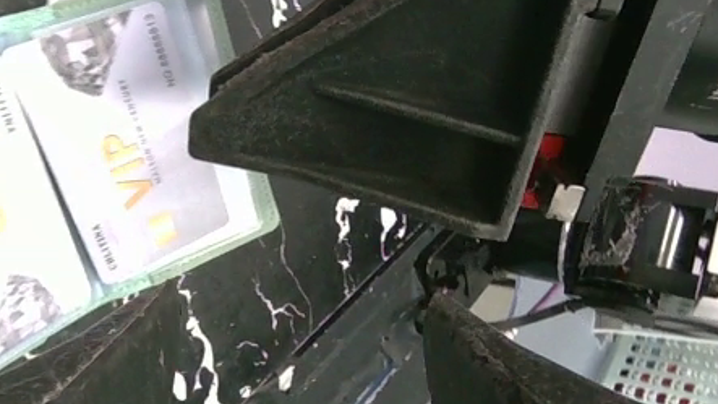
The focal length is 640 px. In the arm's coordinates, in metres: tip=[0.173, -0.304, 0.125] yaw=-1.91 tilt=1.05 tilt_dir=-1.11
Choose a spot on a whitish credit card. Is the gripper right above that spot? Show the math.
Whitish credit card: at (111, 88)
Where the gripper would land: (72, 241)
Gap right in the picture ≈ 0.018 m
Gap up in the picture ≈ 0.050 m
Picture right, in the arm's axes = (cos(yaw), sin(yaw)) = (cos(-1.91), sin(-1.91)) = (-0.333, -0.943)
Picture up, in the arm's axes = (-sin(yaw), cos(yaw)) = (0.943, -0.333)
Move = gap right · picture right + gap up · picture up = 0.018 · (-0.333, -0.943) + 0.050 · (0.943, -0.333) = (0.041, -0.034) m
Goal = tip + move = (0.173, -0.304) + (0.041, -0.034) = (0.214, -0.338) m
Length of the move = √(0.041² + (-0.034)²) = 0.053 m
Lined up (within 0.02 m)? 0.053 ≥ 0.02, so no
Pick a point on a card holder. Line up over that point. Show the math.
Card holder: at (88, 64)
Where the gripper would land: (72, 241)
Gap right in the picture ≈ 0.011 m
Gap up in the picture ≈ 0.058 m
Picture right, in the arm's axes = (cos(yaw), sin(yaw)) = (cos(-1.91), sin(-1.91)) = (-0.333, -0.943)
Picture up, in the arm's axes = (-sin(yaw), cos(yaw)) = (0.943, -0.333)
Move = gap right · picture right + gap up · picture up = 0.011 · (-0.333, -0.943) + 0.058 · (0.943, -0.333) = (0.051, -0.030) m
Goal = tip + move = (0.173, -0.304) + (0.051, -0.030) = (0.224, -0.334) m
Length of the move = √(0.051² + (-0.030)²) = 0.059 m
Already lined up (within 0.02 m)? 0.059 ≥ 0.02, so no
